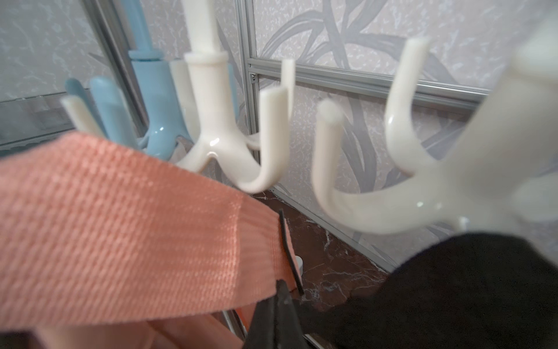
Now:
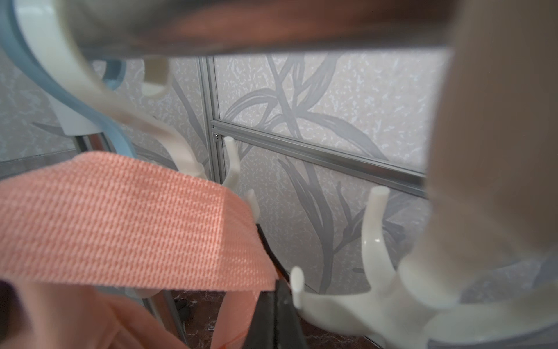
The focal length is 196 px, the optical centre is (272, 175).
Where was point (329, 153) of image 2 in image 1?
[383, 80]
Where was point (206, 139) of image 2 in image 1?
[242, 81]
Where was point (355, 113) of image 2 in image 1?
[422, 27]
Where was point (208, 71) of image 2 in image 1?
[245, 0]
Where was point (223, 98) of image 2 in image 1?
[261, 31]
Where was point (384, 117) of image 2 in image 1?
[463, 27]
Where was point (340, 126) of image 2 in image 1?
[399, 47]
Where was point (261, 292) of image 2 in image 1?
on the gripper
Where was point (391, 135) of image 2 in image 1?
[469, 50]
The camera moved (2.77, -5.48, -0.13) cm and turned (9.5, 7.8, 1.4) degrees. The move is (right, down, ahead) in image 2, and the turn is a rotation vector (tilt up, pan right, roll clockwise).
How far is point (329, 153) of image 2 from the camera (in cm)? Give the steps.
In image 1: (383, 80)
Lens distortion: small, but non-square pixels can throw off triangulation
Depth ≈ 36.5 cm
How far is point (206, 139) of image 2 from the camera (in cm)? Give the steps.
In image 1: (242, 81)
Lens distortion: small, but non-square pixels can throw off triangulation
Depth ≈ 58.5 cm
